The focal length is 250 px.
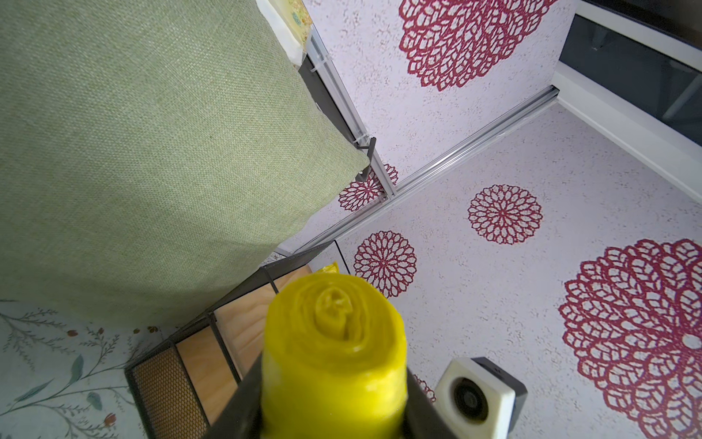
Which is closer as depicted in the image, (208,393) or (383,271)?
(208,393)

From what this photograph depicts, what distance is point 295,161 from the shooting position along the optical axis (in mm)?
286

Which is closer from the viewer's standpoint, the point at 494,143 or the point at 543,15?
the point at 543,15

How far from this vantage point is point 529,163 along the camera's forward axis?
2.305 ft

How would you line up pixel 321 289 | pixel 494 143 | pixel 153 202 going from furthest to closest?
pixel 494 143 > pixel 153 202 > pixel 321 289

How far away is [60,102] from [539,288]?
0.847m

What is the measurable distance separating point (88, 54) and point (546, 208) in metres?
0.875

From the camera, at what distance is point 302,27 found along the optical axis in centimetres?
32.4

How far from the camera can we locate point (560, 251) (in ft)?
1.995

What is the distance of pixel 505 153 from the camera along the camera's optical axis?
741 millimetres

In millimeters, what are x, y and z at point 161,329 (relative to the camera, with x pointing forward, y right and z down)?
(374, -263, 160)

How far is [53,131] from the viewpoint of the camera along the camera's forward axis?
162 millimetres

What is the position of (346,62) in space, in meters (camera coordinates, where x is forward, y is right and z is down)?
(0.456, 0.024, -0.271)

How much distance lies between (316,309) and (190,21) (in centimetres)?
19.7

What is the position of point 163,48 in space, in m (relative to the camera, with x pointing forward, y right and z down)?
(0.162, -0.112, -0.105)

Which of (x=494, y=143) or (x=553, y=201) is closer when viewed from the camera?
(x=553, y=201)

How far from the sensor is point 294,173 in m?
0.293

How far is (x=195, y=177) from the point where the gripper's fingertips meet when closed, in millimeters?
195

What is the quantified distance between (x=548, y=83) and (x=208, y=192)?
0.934 m

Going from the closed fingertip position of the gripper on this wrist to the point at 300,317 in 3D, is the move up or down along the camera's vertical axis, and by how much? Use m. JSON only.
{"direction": "up", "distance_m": 0.025}

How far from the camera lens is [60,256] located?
20.8 cm

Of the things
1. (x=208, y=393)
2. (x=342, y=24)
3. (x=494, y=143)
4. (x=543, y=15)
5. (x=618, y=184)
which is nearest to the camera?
(x=208, y=393)

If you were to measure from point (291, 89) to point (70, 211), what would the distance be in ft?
0.685

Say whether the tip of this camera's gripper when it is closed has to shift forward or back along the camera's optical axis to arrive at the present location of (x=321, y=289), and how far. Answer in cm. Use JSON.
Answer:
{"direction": "back", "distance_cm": 2.2}

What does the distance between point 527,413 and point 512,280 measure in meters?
0.273

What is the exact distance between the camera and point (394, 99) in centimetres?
56.0

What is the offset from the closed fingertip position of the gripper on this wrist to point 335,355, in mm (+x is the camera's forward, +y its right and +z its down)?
(-34, 0, -18)
